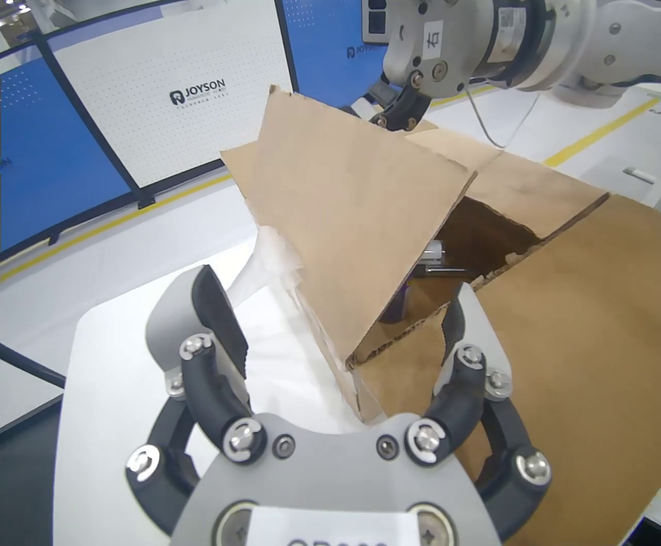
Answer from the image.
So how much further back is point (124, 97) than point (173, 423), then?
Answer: 146.4 centimeters
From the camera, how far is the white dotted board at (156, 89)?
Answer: 160.1 centimeters
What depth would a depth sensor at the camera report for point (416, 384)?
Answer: 13.5 centimeters
